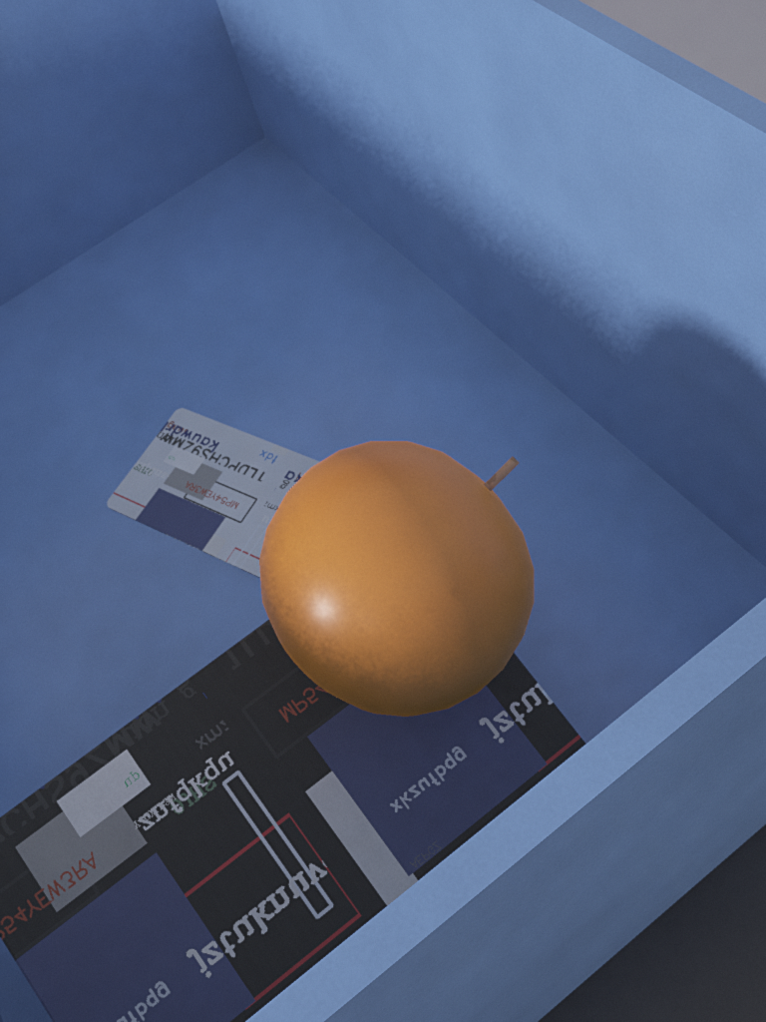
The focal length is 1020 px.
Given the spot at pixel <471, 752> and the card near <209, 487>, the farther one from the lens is the card near <209, 487>.
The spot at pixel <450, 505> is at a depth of twenty-four centimetres.
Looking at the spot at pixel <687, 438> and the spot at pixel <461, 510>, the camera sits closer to the spot at pixel <461, 510>.
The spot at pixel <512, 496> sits thirty-eight centimetres from the camera.
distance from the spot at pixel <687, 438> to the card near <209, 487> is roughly nineteen centimetres
